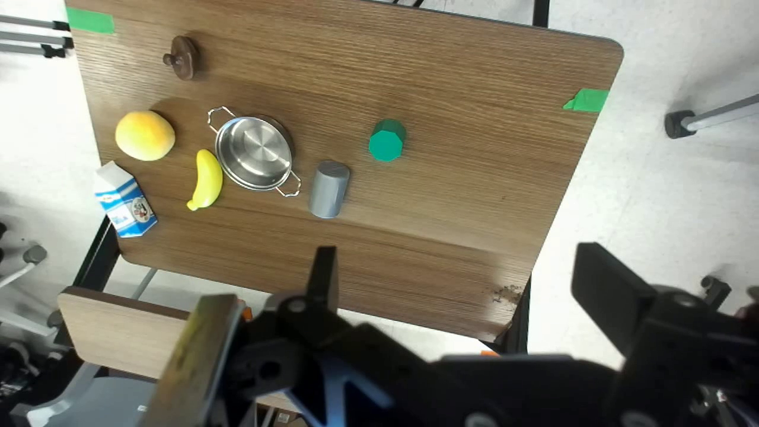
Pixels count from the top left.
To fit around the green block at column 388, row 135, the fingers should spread four centimetres.
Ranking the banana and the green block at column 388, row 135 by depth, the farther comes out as the banana.
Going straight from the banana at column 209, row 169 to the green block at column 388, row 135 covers twenty-six centimetres.
